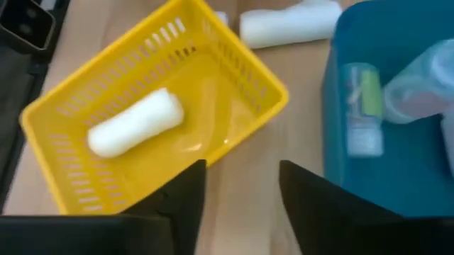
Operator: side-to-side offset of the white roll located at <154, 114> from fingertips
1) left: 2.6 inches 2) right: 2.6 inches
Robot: 1
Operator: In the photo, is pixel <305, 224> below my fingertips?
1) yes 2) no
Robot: 1
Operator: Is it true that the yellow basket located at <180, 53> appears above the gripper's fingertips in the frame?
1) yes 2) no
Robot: 1
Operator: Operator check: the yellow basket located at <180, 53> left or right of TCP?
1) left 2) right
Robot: 1
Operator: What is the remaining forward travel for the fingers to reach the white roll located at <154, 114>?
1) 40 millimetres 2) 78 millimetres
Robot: 2
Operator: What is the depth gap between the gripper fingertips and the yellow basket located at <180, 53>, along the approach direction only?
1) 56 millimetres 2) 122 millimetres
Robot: 2
